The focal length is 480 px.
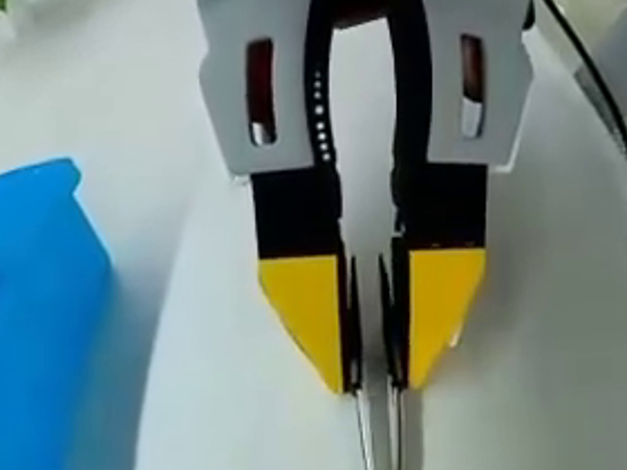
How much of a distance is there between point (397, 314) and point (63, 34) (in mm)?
513

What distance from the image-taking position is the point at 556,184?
19.8cm

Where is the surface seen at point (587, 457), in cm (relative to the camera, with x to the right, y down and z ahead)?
(8.5, 6.6, 11.6)

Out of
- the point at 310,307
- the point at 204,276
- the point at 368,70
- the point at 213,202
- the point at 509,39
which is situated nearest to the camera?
the point at 509,39

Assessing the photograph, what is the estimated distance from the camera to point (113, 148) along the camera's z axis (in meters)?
0.257

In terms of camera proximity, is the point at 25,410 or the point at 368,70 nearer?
the point at 25,410

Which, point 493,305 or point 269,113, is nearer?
point 269,113

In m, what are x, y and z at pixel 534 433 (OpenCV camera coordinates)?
(0.068, 0.059, 0.125)

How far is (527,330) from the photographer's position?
15.0cm

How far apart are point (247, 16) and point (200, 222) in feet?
0.364

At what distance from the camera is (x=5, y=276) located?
19.8cm

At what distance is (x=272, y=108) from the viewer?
118 mm

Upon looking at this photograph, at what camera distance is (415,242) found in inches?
4.77

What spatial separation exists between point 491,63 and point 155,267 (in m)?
0.146

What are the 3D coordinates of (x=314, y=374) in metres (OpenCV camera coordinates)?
(0.000, 0.045, 0.149)

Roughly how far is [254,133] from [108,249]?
11.7 cm

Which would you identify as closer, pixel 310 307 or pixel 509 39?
pixel 509 39

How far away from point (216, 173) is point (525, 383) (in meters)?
0.165

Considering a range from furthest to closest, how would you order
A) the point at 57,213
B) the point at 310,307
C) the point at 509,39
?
the point at 57,213
the point at 310,307
the point at 509,39

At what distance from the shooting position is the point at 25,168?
0.160m

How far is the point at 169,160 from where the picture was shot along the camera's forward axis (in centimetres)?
23.9

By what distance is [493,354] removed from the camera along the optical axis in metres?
0.145

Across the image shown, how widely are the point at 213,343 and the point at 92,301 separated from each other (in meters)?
0.056
